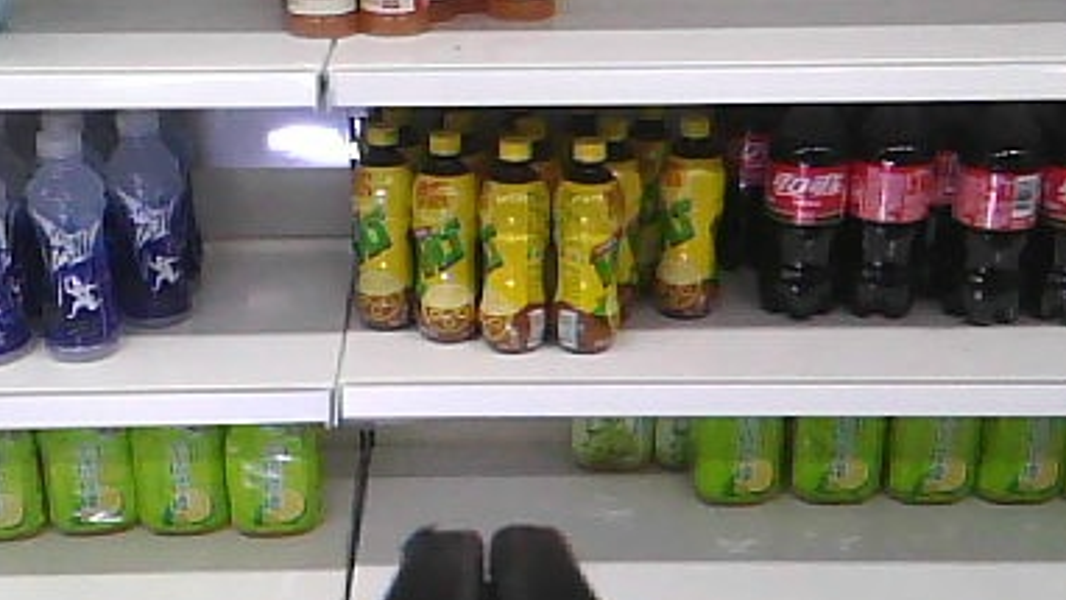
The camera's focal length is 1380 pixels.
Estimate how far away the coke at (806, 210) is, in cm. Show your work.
Real size ≈ 7.4 cm
Endpoints: (763, 205), (840, 214)
Apparent size = √((840 - 763)² + (214 - 205)²) = 78 px
Distance from the camera = focal length × real size / apparent size = 1380 × 7.4 / 78 = 130.9 cm
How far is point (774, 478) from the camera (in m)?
1.53
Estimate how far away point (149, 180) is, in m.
1.34
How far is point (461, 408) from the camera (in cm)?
126.7
